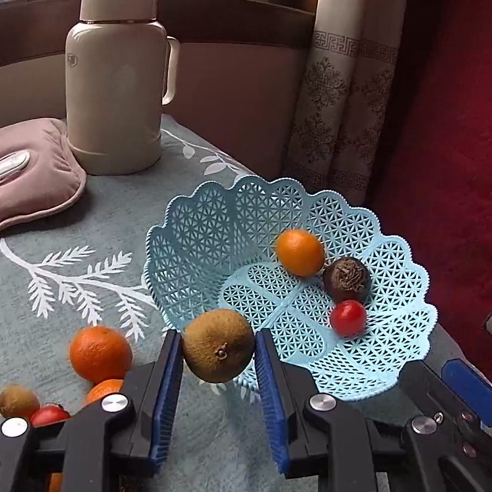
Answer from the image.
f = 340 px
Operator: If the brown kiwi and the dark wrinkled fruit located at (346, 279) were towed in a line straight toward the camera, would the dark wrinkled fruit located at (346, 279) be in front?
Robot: No
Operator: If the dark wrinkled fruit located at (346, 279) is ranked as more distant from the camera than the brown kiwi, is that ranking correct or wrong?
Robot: Correct
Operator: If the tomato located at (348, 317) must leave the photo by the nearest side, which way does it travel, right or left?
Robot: Right
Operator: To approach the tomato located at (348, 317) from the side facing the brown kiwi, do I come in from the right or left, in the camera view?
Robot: Left
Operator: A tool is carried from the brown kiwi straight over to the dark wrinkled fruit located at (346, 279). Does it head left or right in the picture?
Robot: Right
